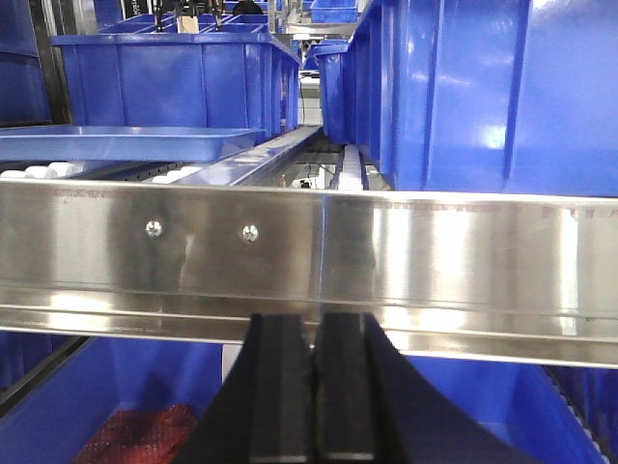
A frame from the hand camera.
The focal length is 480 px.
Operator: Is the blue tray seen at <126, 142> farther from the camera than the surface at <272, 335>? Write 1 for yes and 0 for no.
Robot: 1
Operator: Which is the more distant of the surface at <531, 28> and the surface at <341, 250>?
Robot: the surface at <531, 28>
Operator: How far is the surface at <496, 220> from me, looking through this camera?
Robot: 260 mm
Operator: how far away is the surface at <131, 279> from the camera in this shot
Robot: 283 mm
